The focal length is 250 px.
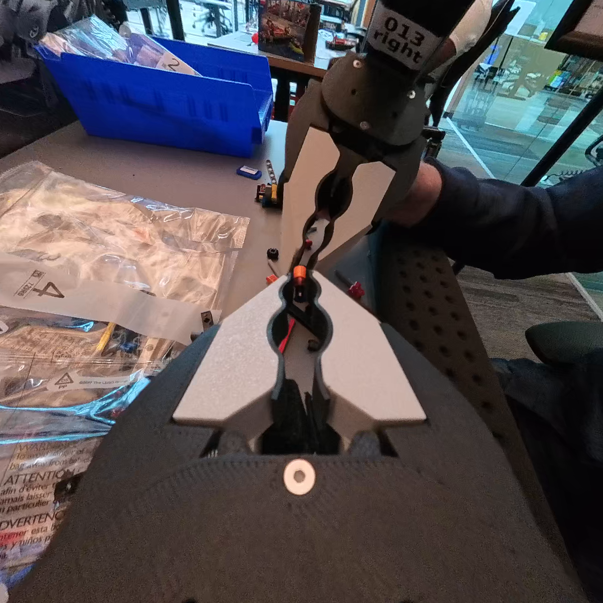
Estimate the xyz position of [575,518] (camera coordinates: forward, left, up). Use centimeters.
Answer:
(24.8, -26.8, -21.2)

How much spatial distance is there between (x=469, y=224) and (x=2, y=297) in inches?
17.44

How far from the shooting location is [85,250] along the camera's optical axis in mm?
232

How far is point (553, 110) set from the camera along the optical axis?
315.2 centimetres

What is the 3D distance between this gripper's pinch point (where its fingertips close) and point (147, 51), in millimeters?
522

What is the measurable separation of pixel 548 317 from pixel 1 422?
74.24 inches

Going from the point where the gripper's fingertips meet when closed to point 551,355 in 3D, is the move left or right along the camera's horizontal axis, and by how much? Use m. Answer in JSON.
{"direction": "right", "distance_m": 0.375}

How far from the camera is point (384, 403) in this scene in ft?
0.22

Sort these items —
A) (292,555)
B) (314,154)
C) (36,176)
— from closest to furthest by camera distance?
(292,555)
(314,154)
(36,176)

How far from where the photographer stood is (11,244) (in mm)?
199

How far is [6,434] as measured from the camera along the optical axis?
11.3cm

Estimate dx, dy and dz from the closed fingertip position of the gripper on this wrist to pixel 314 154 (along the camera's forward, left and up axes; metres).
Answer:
(0.009, -0.008, 0.078)

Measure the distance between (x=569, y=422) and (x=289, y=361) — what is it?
0.33 meters

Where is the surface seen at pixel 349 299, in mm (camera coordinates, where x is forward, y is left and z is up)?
(108, -21, 1)

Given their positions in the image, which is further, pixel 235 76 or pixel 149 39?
pixel 235 76

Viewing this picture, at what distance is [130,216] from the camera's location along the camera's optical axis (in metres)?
0.26

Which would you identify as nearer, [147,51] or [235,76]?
[147,51]

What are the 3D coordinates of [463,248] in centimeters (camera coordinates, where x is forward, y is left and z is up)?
(32.9, -21.1, 6.9)

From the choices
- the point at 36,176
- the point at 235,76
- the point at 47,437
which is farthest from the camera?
the point at 235,76

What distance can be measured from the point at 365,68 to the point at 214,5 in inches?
245.23

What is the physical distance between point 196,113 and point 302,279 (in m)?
0.39

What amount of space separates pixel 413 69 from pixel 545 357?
17.16 inches

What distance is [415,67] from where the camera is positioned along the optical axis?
0.525 feet

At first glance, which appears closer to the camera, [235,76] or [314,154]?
[314,154]

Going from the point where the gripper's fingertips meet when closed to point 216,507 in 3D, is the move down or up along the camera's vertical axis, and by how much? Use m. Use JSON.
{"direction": "down", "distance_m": 0.052}

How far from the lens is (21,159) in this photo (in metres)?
0.34

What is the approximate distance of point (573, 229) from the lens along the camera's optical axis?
0.29m
